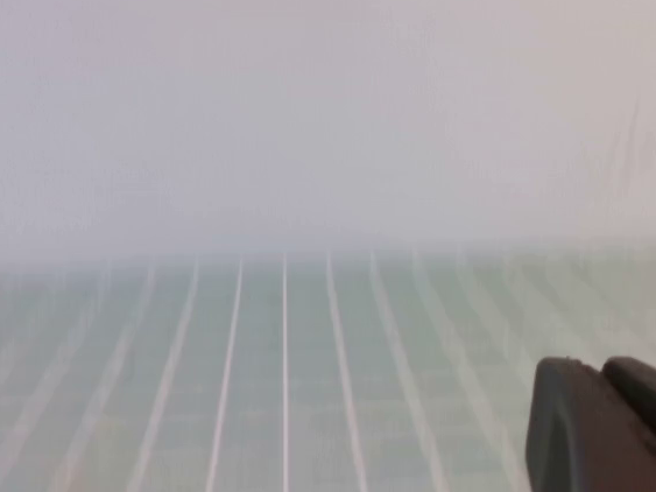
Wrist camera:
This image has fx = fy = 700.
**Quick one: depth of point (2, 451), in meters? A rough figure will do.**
0.45 m

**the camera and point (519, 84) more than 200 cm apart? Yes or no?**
no

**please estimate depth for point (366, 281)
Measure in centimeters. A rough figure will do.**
67 cm

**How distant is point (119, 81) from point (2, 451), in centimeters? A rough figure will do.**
38 cm

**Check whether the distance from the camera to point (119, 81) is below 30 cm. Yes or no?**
no

